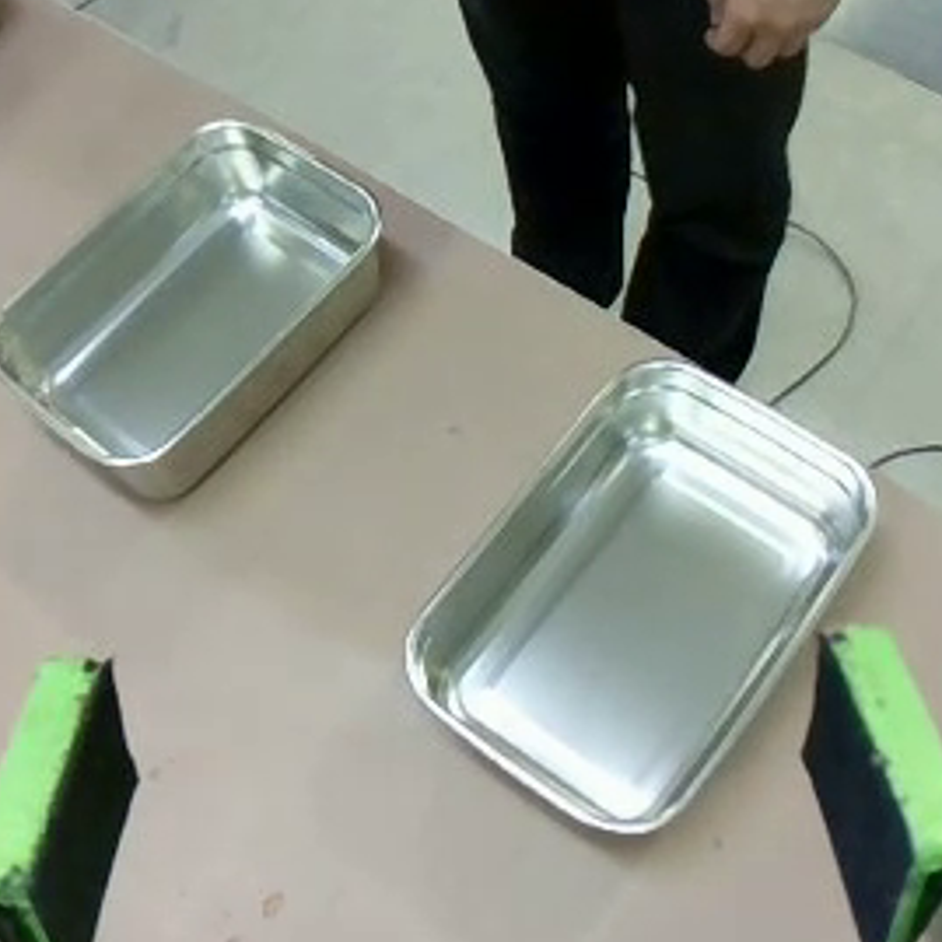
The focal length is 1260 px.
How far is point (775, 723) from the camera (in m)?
0.496
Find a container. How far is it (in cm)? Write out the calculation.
Pixel: (176, 320)
Edge pixels: (62, 436), (330, 168)
Span in the image = √((330 - 62)² + (436 - 168)²) = 379 px
Physical span ≈ 19.1 cm
Depth = focal length · physical span / span in the image = 1260 · 19.1 / 379 = 63.5 cm
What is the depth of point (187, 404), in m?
0.621
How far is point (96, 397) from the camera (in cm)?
63.0
